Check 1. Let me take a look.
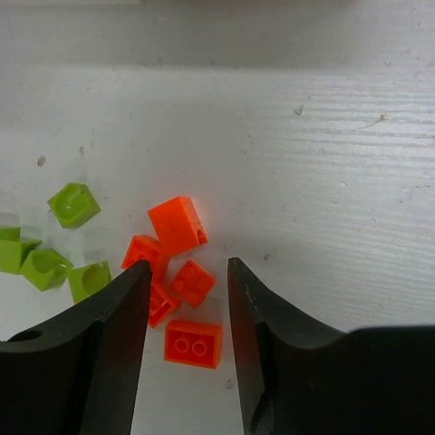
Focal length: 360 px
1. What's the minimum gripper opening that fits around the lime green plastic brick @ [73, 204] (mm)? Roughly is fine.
Approx. 19 millimetres
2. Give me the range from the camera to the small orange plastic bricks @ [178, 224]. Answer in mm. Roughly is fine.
Approx. 150 millimetres
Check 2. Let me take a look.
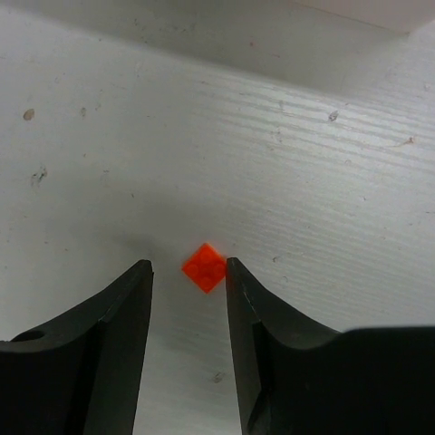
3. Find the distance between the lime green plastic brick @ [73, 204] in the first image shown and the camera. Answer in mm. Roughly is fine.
Approx. 169 millimetres
